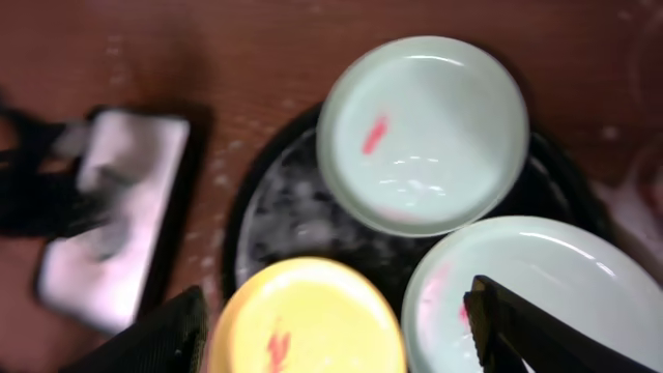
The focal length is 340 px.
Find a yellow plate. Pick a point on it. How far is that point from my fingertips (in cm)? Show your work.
Where the fingertips would meet: pixel (327, 308), depth ≈ 9.5 cm
Yellow plate: pixel (309, 322), depth ≈ 32.9 cm
Forward = object depth − fingertip depth = 32.9 − 9.5 = 23.4 cm
Right of the fingertips ≈ -1.9 cm
Down from the fingertips ≈ 10.0 cm
Straight-line distance = √(forward² + right² + down²) = √(23.4² + (-1.9)² + 10.0²) = 25.5 cm
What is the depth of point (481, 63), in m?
0.30
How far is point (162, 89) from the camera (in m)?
0.48
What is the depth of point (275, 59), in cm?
42.2
